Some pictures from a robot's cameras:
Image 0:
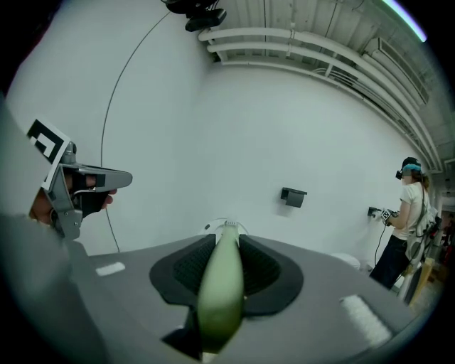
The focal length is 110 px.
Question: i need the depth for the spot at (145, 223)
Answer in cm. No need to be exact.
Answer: 74

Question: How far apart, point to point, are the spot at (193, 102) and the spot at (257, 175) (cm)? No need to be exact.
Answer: 101

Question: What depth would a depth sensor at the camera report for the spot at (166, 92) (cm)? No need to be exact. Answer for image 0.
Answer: 63

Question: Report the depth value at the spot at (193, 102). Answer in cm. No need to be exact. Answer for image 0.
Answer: 97

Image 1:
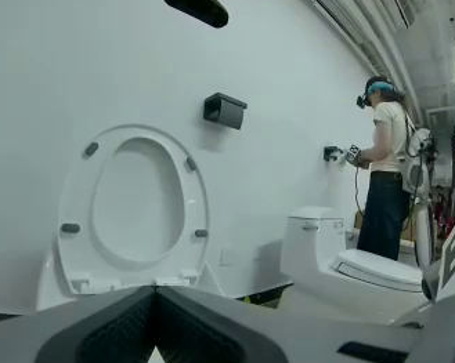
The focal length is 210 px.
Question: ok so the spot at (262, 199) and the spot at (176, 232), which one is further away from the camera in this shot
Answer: spot at (262, 199)

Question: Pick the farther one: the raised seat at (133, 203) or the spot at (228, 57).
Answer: spot at (228, 57)

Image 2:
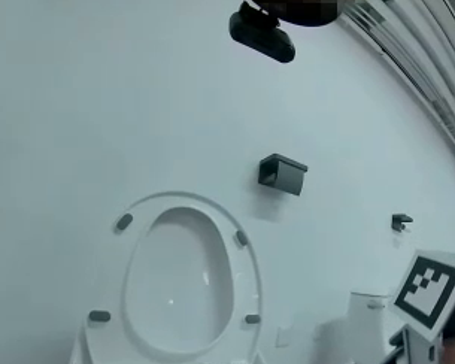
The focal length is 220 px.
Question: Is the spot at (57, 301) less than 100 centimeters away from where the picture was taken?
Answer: yep

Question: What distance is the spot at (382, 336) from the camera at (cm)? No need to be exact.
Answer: 65

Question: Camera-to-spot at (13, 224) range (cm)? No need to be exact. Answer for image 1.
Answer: 43

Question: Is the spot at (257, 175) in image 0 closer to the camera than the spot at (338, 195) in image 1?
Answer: yep

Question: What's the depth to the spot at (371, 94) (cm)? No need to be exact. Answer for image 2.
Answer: 144

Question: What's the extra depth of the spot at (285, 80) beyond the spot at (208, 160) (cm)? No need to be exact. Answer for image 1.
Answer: 35

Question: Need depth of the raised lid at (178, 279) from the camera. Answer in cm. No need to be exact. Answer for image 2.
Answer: 41

